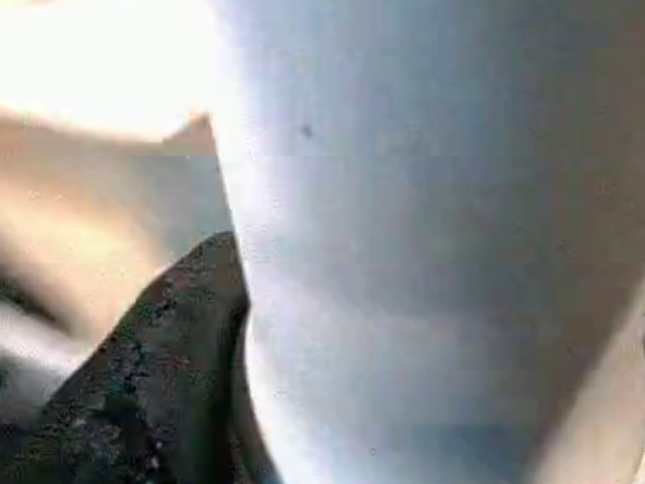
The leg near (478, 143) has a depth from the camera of 1.8 in.
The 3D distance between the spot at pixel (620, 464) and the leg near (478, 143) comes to 1.9 in.
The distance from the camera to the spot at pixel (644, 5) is 1.6 in.
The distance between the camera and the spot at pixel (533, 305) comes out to 2.2 in.
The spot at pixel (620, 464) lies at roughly 2.9 in from the camera.
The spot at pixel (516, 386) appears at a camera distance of 2.4 in.
